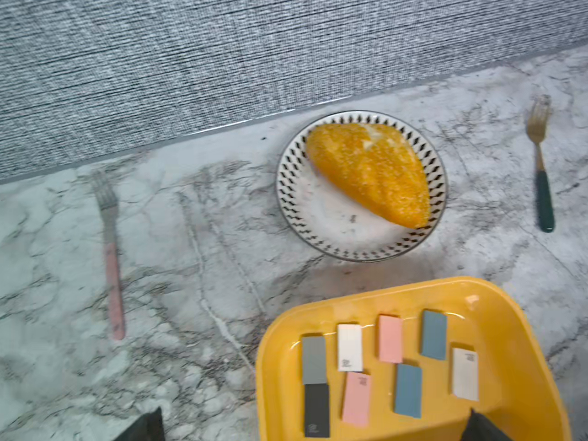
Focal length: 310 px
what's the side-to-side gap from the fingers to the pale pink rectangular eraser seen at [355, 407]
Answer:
4.8 centimeters right or so.
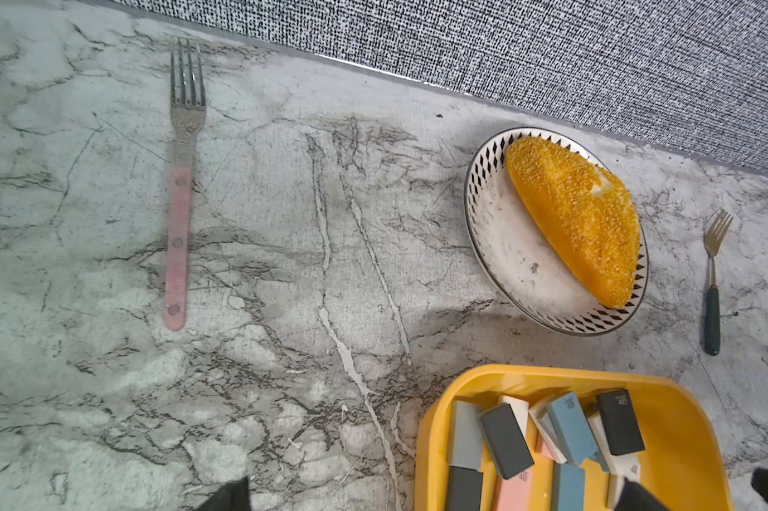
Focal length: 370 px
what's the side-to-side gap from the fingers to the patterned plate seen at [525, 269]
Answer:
9.5 centimeters right or so.
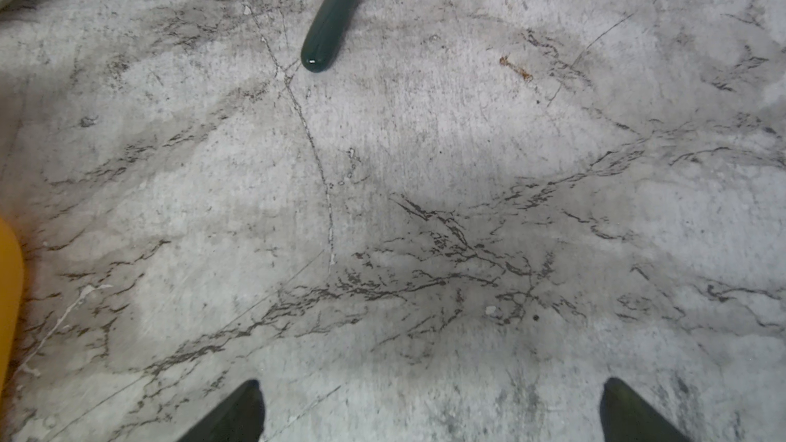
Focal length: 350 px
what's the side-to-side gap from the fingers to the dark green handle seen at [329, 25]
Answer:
5.3 centimeters left or so.
